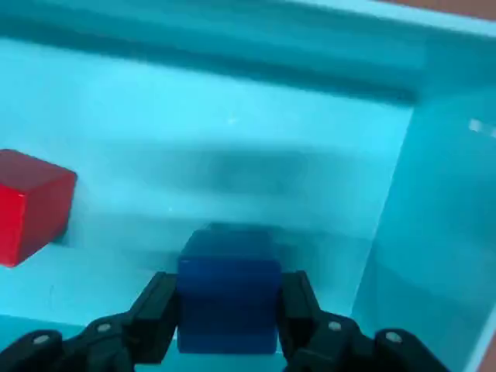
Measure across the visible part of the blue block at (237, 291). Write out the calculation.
Real size: about 4.3 cm
Edges: (176, 290), (278, 292)
Size in pixels = sqrt((278 - 176)^2 + (292 - 290)^2) = 102 px
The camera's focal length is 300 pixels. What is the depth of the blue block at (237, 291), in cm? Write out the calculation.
Distance from the camera = focal length * real size / size in pixels = 300 * 4.3 / 102 = 12.6 cm
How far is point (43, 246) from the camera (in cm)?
19.1
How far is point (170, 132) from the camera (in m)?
0.198
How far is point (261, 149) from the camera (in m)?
0.201
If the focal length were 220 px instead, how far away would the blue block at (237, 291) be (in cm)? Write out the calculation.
Distance from the camera = focal length * real size / size in pixels = 220 * 4.3 / 102 = 9.3 cm
